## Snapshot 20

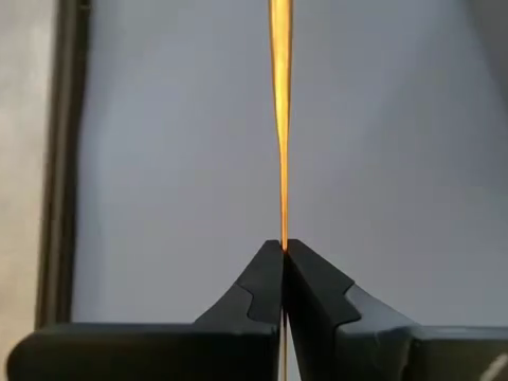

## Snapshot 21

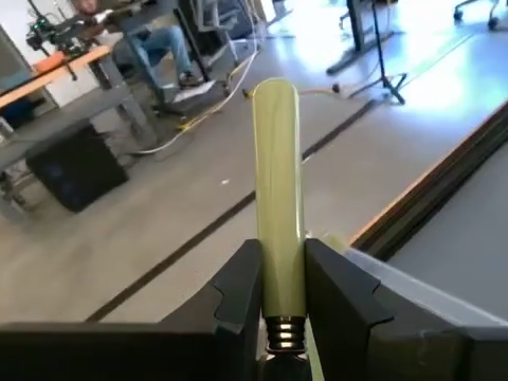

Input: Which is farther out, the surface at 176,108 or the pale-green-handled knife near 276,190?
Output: The surface at 176,108.
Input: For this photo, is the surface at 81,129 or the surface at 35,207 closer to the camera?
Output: The surface at 81,129.
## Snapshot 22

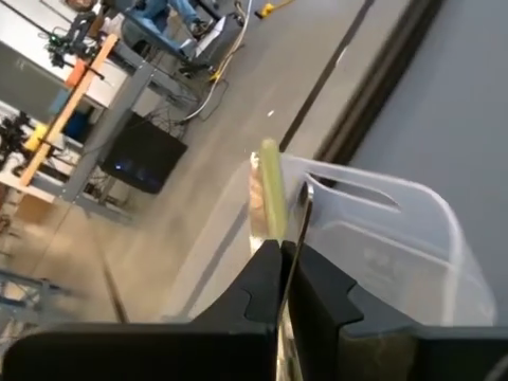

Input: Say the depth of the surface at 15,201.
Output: 456.8 centimeters.
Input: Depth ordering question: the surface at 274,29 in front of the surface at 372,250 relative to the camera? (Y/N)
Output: N.
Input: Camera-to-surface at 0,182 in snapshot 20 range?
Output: 29.1 centimeters.
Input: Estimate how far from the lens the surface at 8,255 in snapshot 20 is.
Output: 28.8 centimeters.
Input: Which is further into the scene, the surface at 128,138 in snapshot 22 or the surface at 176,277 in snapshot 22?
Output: The surface at 128,138 in snapshot 22.
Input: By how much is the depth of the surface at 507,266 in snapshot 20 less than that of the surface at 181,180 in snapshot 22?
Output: 261.3 centimeters.
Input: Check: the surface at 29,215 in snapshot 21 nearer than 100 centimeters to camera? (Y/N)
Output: N.
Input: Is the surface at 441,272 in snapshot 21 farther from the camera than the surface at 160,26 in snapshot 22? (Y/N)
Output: N.
